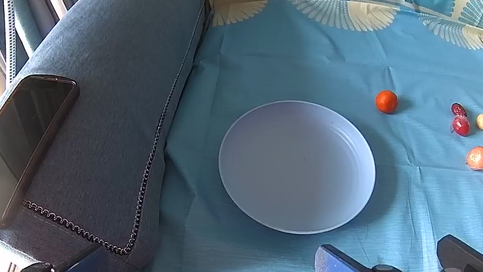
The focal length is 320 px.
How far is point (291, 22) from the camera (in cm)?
58.5
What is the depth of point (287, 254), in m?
0.342
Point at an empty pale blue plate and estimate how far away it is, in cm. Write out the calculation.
Position in the image: (297, 168)
Opposite edges: (219, 148), (374, 186)
Apparent size = √((374 - 219)² + (186 - 148)²) = 160 px
Physical size ≈ 20.1 cm
Depth = focal length × physical size / apparent size = 320 × 20.1 / 160 = 40.2 cm
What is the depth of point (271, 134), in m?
0.427
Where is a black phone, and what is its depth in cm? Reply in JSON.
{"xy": [16, 145], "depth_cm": 25.3}
